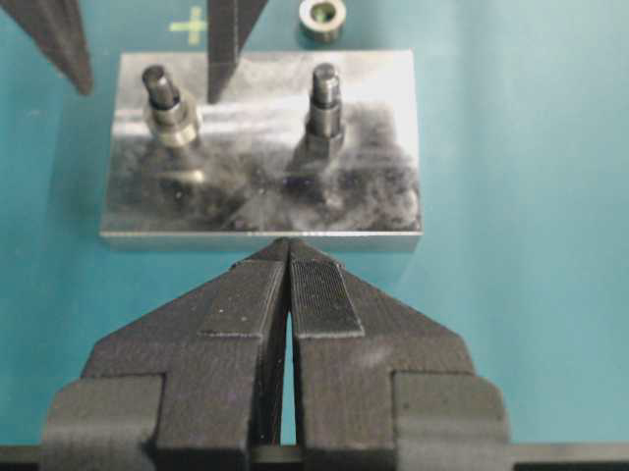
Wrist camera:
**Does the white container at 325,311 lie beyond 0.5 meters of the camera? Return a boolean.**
not in frame

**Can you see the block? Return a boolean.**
true

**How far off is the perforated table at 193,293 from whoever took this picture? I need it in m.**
no perforated table in view

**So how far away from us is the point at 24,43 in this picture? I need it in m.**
0.346 meters

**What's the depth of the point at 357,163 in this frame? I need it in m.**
0.294 meters

